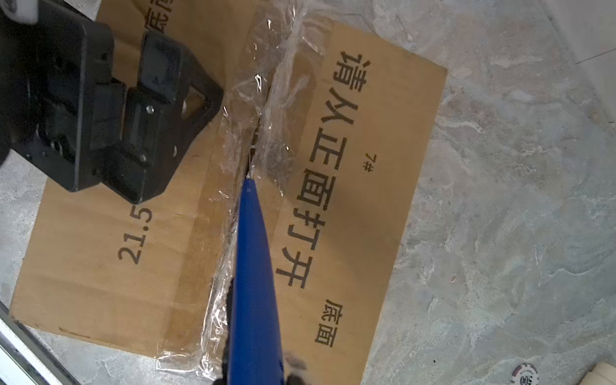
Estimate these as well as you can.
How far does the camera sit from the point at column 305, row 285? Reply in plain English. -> From the look of it, the point at column 305, row 285 is 207 millimeters from the camera.
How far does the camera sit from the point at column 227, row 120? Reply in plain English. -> From the look of it, the point at column 227, row 120 is 195 millimeters from the camera.
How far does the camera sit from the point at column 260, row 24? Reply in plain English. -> From the look of it, the point at column 260, row 24 is 200 millimeters from the camera.
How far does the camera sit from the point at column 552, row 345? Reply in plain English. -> From the look of it, the point at column 552, row 345 is 514 millimeters from the camera.
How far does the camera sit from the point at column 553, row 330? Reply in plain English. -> From the look of it, the point at column 553, row 330 is 514 millimeters from the camera.
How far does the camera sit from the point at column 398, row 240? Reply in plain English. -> From the look of it, the point at column 398, row 240 is 226 millimeters from the camera.
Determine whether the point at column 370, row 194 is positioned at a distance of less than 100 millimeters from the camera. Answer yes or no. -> No
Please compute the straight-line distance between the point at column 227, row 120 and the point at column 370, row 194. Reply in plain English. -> The real-world distance between the point at column 227, row 120 and the point at column 370, row 194 is approximately 99 millimeters.
